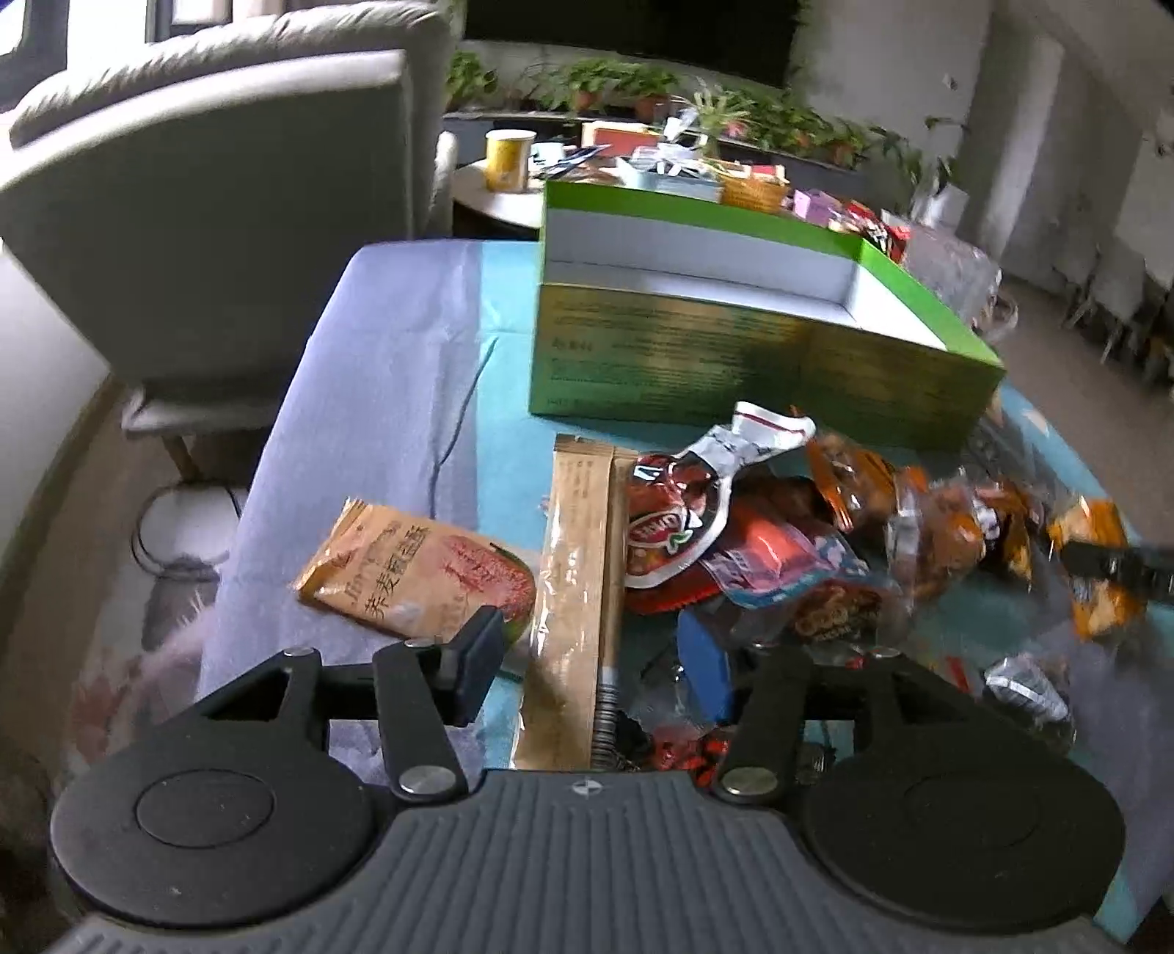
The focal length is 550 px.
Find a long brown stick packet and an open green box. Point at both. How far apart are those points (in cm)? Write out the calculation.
Long brown stick packet: at (580, 558), depth ~ 15.1 cm
Open green box: at (734, 368), depth ~ 24.1 cm
Offset in the image plane ~ 10.2 cm
Depth offset = 24.1 - 15.1 = 9.0 cm
Straight-line distance = sqrt(offset in the image plane**2 + depth offset**2) = sqrt(10.2**2 + 9.0**2) = 13.6 cm
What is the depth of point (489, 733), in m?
0.149
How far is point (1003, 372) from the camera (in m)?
0.254
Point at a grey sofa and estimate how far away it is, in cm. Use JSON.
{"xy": [221, 221], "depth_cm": 45.3}
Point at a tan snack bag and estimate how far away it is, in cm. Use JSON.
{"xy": [419, 573], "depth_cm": 17.5}
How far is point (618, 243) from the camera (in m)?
0.384
